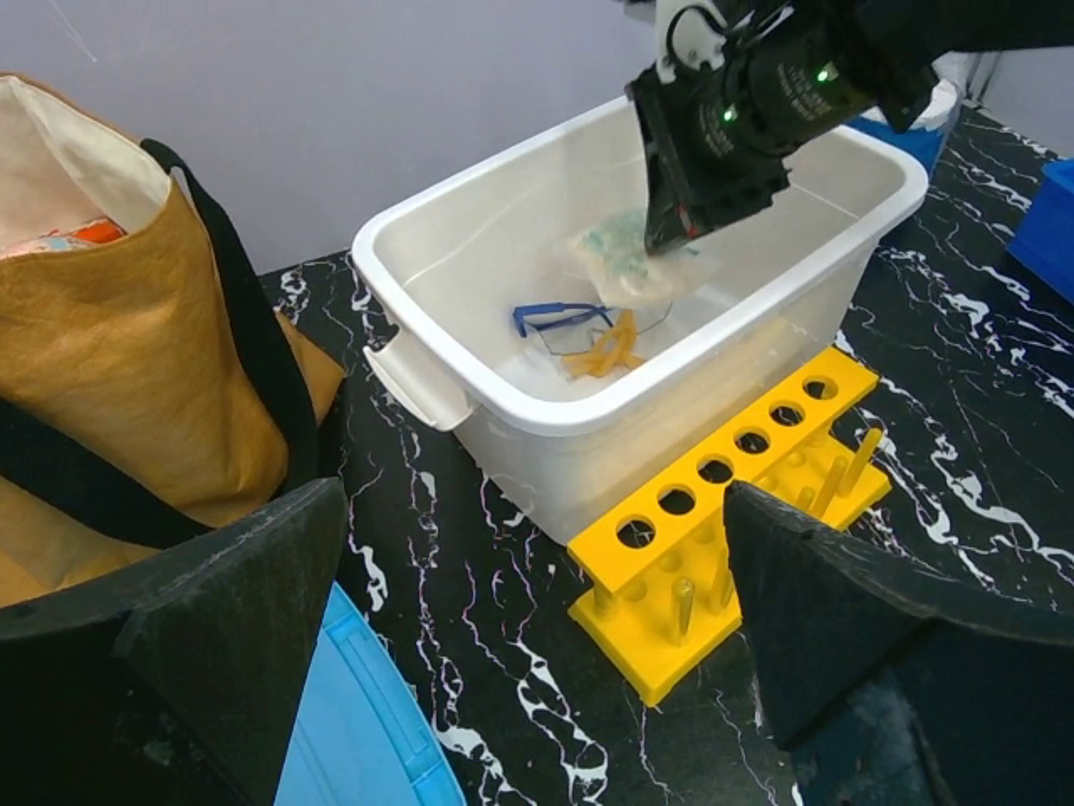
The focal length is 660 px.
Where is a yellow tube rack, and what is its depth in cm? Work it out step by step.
Pixel: (658, 612)
Edge pixels: (594, 640), (876, 381)
Span in the image = sqrt((876 - 594)**2 + (640 - 381)**2) = 383 px
Real span ~ 24.3 cm
Distance from the camera = focal length * real span / span in the image = 660 * 24.3 / 383 = 41.9 cm
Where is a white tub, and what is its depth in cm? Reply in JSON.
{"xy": [467, 251], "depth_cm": 48.1}
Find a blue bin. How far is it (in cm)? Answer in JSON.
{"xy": [1042, 244], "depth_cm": 57.3}
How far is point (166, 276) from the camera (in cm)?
30.1
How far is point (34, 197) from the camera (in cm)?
43.1
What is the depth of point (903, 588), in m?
0.085
